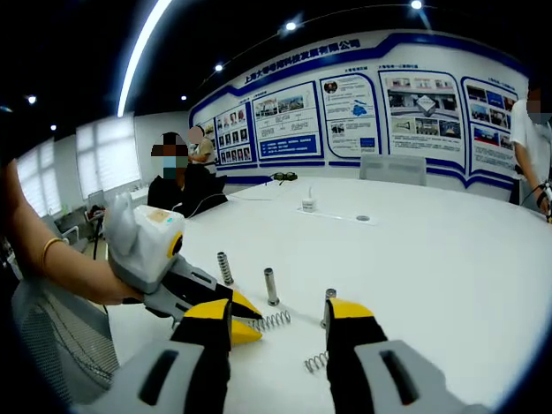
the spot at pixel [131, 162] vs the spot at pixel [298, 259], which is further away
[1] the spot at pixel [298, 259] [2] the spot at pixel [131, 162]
[2] the spot at pixel [131, 162]
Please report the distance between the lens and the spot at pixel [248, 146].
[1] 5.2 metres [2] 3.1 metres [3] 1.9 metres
[2] 3.1 metres
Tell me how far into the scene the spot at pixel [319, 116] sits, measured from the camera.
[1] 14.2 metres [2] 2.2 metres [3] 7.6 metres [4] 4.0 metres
[2] 2.2 metres
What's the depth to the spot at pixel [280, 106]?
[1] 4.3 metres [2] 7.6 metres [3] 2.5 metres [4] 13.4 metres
[3] 2.5 metres
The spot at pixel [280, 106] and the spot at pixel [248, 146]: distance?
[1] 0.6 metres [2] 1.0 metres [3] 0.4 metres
[2] 1.0 metres
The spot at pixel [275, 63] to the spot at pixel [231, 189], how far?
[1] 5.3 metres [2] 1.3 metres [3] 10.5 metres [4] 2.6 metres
[4] 2.6 metres
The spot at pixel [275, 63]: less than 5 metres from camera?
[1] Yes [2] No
[1] Yes
